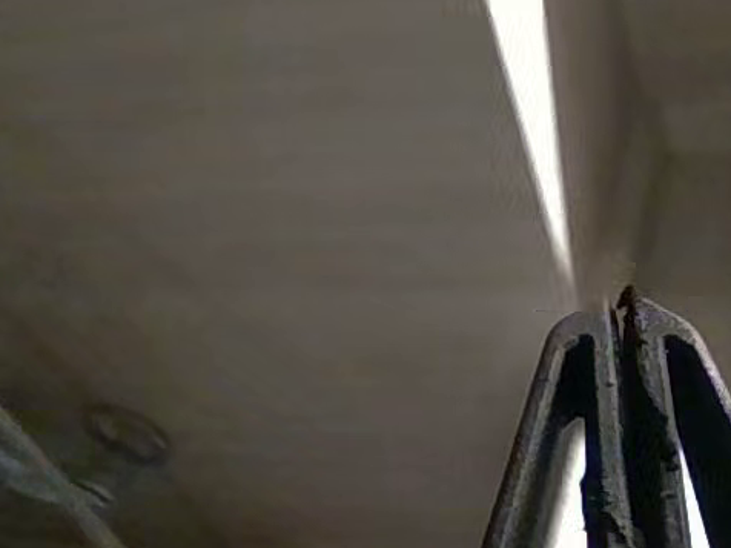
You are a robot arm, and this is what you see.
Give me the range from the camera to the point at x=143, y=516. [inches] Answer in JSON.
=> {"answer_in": 36.1}
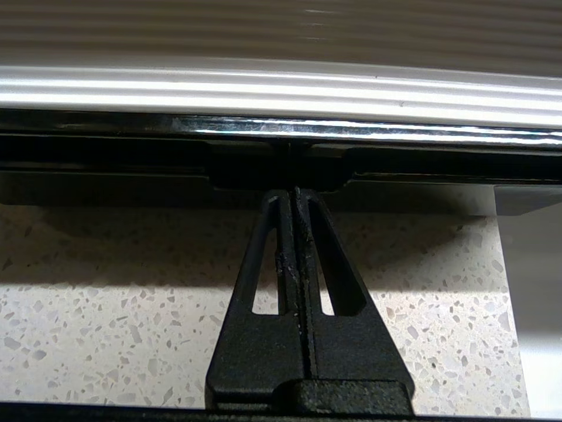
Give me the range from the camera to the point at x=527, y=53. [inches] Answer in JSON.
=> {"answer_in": 5.1}
